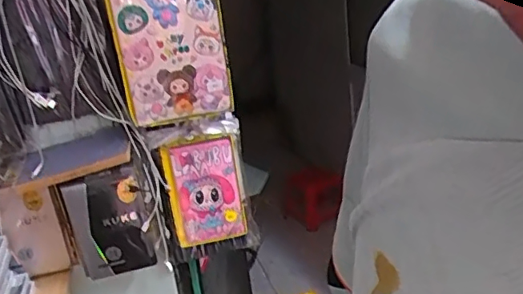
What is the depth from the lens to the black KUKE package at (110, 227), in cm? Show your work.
Opposite edges: (99, 172), (128, 272)
Real size across the line of sight ≈ 20.8 cm
Apparent size = sqrt((128 - 99)^2 + (272 - 172)^2) = 104 px
Focal length ≈ 570 px
Distance from the camera = focal length * real size / apparent size = 570 * 20.8 / 104 = 114.0 cm
